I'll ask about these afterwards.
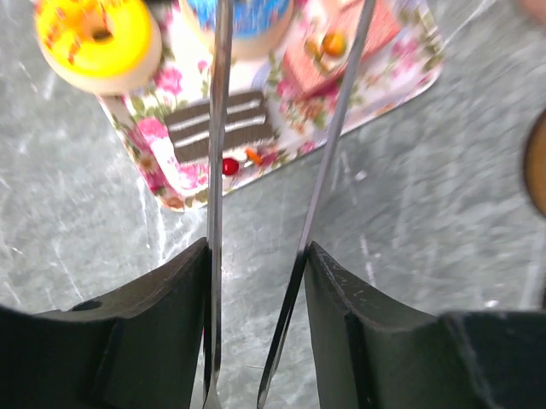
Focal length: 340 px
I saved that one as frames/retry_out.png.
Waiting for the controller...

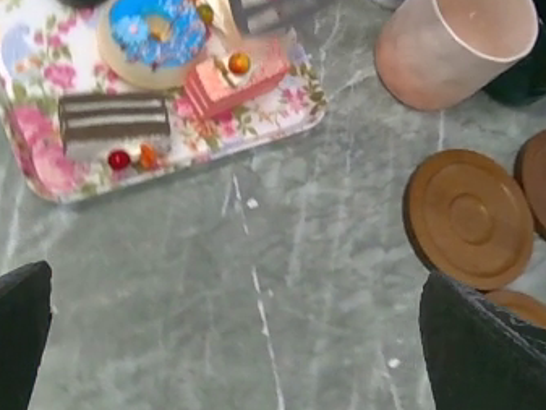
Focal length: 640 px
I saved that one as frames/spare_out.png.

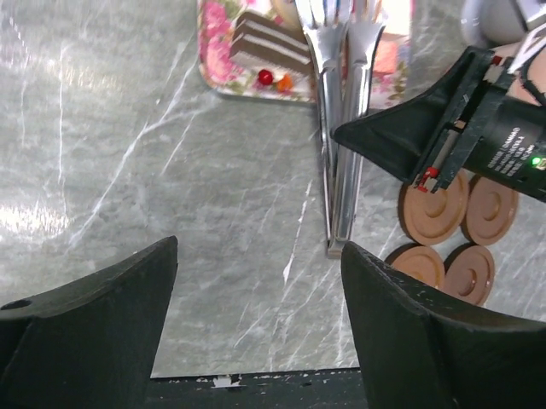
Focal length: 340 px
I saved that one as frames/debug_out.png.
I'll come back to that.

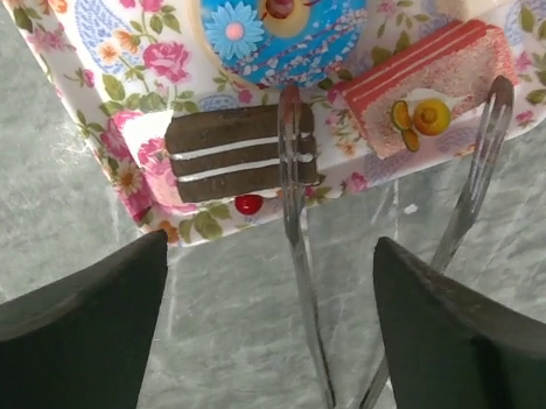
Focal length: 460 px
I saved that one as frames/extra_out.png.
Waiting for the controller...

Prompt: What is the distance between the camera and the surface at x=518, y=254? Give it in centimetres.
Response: The surface at x=518, y=254 sits about 27.5 centimeters away.

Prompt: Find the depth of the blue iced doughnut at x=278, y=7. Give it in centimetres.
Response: About 16.3 centimeters from the camera.

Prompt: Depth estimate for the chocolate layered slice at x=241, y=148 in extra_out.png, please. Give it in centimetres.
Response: It's roughly 19.6 centimeters from the lens.

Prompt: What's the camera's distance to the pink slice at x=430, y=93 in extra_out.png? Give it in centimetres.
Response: Somewhere near 17.8 centimeters.

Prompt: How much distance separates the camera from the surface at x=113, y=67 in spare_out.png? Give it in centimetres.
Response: Roughly 40.2 centimeters.

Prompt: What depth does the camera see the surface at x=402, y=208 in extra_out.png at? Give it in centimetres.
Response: 25.2 centimeters from the camera.

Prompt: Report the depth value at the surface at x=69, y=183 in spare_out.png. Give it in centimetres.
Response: Maybe 38.6 centimeters.

